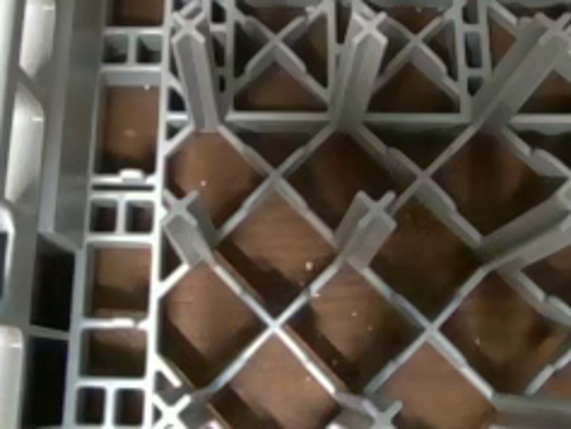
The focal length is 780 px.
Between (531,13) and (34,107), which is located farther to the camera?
(531,13)

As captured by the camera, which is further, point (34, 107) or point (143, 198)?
point (143, 198)

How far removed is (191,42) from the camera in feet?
0.74

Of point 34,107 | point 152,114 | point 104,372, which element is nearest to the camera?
point 34,107

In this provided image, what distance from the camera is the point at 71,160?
270 millimetres

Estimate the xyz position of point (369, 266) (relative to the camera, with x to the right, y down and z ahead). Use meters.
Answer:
(0.031, 0.019, 0.300)

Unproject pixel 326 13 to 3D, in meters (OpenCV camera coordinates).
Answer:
(0.016, -0.080, 0.308)

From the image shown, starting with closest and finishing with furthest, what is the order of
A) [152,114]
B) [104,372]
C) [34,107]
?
[34,107]
[104,372]
[152,114]

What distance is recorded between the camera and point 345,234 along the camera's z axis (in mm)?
269

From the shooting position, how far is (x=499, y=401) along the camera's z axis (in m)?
0.28

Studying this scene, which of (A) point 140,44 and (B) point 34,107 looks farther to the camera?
(A) point 140,44

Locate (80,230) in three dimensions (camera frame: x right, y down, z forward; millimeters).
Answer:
(-74, 5, 279)

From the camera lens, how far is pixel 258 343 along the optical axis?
0.29 meters

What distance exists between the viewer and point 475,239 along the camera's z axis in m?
0.29

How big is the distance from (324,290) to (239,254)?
3.4cm

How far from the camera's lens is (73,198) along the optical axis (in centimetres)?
27.3

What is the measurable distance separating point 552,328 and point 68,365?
0.17 meters

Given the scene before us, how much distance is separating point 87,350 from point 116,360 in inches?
0.43

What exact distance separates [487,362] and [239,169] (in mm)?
114

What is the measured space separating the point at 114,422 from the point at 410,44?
175mm

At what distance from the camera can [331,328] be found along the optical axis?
29.7cm

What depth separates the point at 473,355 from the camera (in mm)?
296

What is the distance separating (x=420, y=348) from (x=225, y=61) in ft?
0.43
